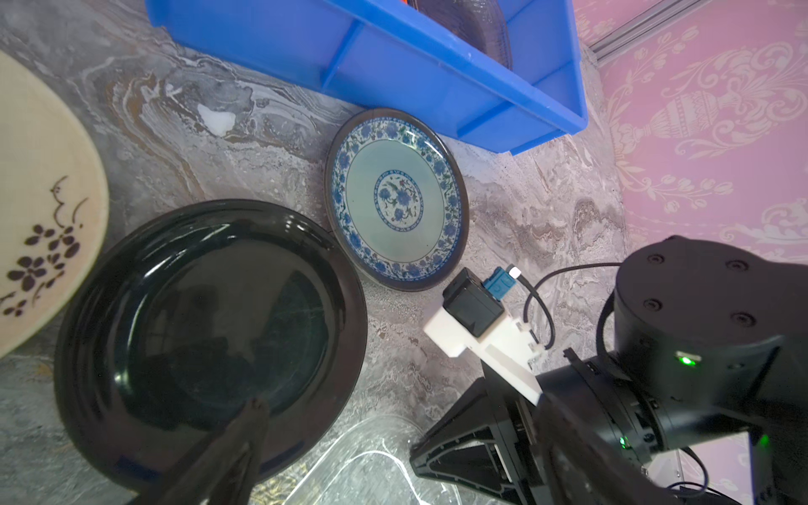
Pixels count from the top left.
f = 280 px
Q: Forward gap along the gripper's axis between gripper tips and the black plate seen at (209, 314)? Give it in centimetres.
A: 6.6 cm
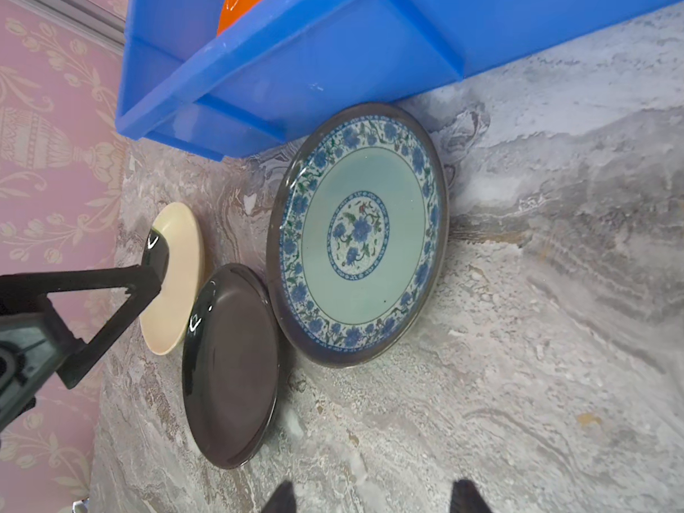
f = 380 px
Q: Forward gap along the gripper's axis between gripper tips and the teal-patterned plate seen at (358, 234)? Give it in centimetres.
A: 17.3 cm
